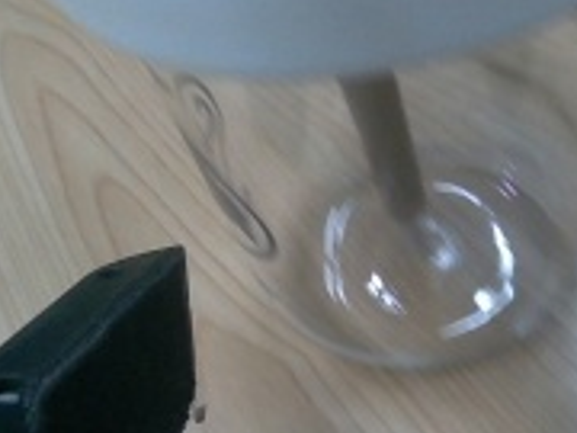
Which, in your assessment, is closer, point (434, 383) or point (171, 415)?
point (171, 415)

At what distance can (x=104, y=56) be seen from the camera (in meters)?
0.233

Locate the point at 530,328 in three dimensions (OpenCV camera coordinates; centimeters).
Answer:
(4.9, 2.3, 13.4)

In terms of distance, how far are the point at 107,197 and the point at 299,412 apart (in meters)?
0.084

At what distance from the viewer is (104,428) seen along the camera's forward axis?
0.073 m

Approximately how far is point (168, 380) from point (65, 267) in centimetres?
10.2

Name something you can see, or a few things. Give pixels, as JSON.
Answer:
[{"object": "jar", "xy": [434, 222]}]

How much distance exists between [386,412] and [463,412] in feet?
0.050

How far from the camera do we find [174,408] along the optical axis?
8.8cm

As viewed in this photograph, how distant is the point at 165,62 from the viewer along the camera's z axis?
0.076 m

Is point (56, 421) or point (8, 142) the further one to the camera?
point (8, 142)

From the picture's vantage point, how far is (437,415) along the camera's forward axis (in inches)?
5.19

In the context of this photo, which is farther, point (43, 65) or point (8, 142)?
point (43, 65)

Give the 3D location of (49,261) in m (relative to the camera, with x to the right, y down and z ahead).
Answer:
(-0.058, 0.011, 0.184)

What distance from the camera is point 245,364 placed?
0.494 feet

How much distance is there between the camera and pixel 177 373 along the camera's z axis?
0.292 ft

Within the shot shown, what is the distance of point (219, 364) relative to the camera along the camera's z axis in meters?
0.152

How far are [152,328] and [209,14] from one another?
3.6 centimetres
